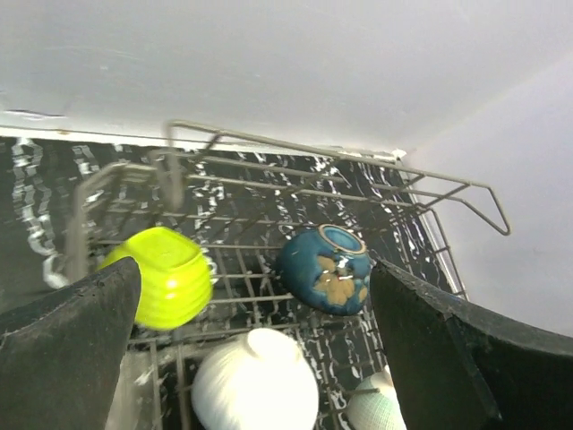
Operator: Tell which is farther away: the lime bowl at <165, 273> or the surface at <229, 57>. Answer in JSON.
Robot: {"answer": "surface at <229, 57>"}
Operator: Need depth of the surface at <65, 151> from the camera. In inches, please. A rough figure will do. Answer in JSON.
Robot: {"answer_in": 17}
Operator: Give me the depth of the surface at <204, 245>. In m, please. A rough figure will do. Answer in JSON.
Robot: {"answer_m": 0.50}
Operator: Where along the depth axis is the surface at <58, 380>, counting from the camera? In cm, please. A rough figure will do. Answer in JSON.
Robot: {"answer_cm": 8}
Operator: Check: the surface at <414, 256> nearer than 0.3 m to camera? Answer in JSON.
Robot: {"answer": false}
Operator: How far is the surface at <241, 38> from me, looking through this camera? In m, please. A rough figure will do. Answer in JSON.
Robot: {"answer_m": 0.45}
